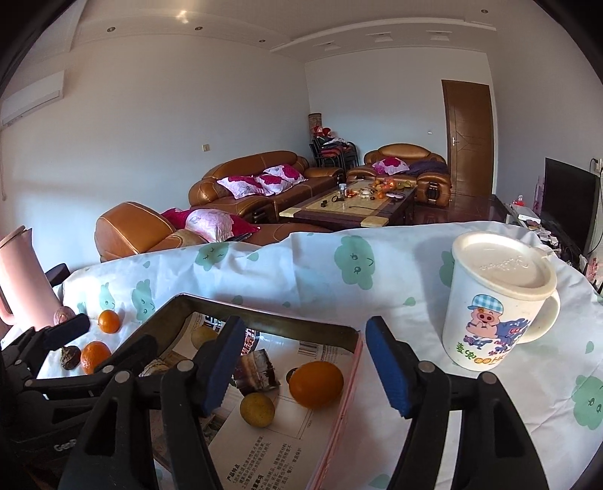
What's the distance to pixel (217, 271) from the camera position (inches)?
The camera is 10.0 in from pixel (217, 271).
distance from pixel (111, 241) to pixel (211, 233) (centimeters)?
67.8 cm
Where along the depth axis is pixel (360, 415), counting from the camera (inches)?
5.5 in from the camera.
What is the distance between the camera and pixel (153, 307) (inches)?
Its depth is about 10.4 in.
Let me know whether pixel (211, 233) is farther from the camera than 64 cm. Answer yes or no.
Yes.
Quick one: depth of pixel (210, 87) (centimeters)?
Depth: 222.3 cm.
